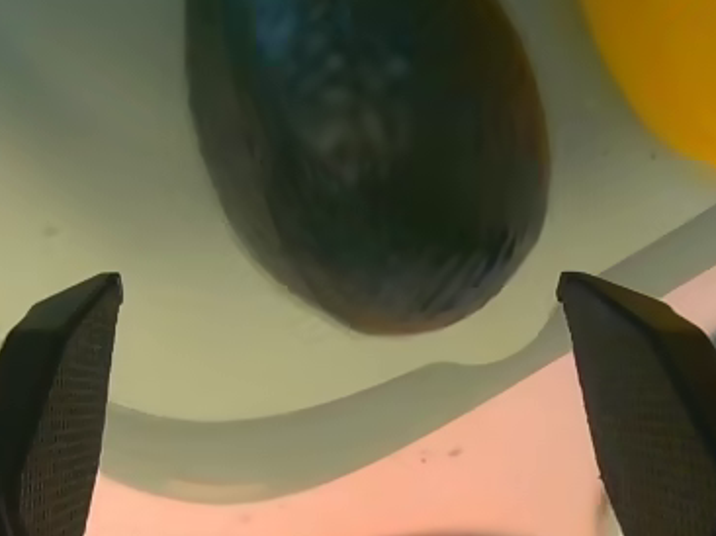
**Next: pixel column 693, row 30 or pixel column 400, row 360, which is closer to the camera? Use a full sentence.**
Comparing pixel column 693, row 30 and pixel column 400, row 360, the smaller distance from the camera belongs to pixel column 693, row 30.

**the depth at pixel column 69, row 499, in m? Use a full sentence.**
The scene depth at pixel column 69, row 499 is 0.094 m.

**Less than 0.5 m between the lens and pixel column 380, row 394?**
Yep.

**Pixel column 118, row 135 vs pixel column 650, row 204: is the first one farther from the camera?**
Nope.

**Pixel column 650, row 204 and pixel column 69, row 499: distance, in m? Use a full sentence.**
The Euclidean distance from pixel column 650, row 204 to pixel column 69, row 499 measures 0.171 m.

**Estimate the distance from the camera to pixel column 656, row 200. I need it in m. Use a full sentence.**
The range from the camera to pixel column 656, row 200 is 0.213 m.

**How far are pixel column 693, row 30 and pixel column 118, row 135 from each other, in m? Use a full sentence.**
Pixel column 693, row 30 and pixel column 118, row 135 are 0.119 m apart.

